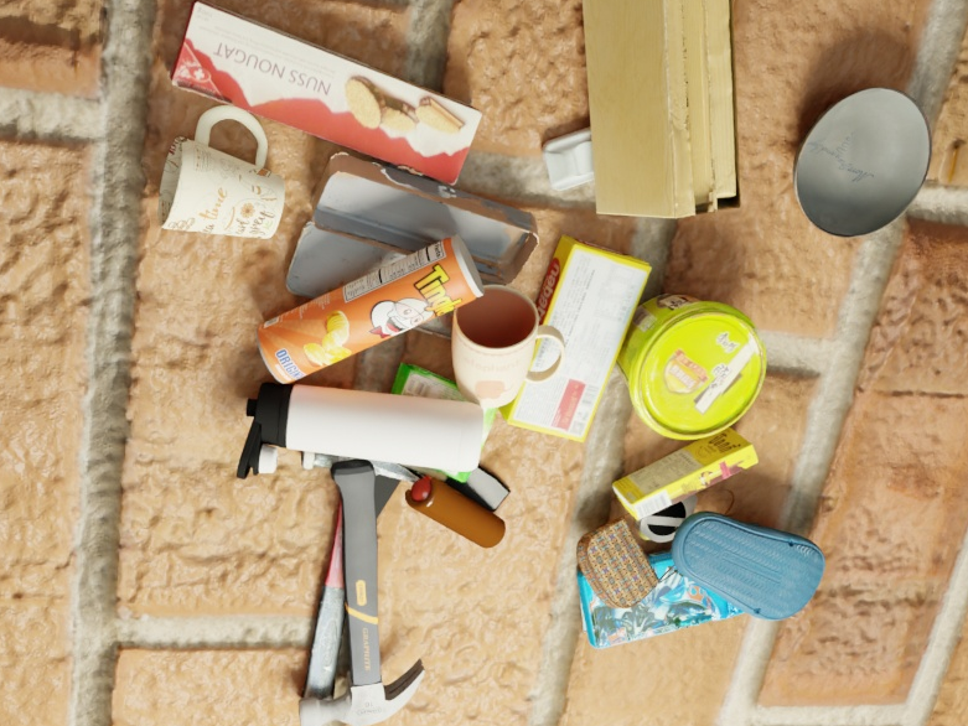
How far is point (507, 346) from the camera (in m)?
1.07
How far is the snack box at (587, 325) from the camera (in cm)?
117.1
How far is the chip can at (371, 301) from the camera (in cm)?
107.2
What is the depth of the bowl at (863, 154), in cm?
115.5
